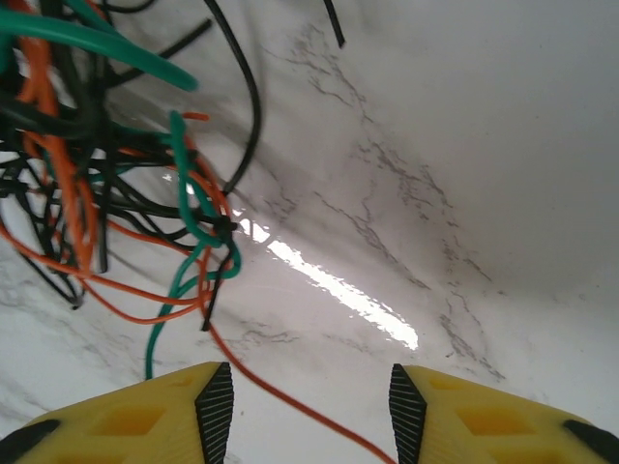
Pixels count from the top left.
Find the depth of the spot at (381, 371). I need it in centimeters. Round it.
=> 14 cm
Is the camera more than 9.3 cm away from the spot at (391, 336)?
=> yes
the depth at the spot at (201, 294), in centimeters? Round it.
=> 14 cm
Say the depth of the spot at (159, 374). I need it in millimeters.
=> 166 mm
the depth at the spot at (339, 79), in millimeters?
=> 109 mm
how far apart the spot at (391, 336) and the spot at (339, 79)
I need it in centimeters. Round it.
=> 8 cm
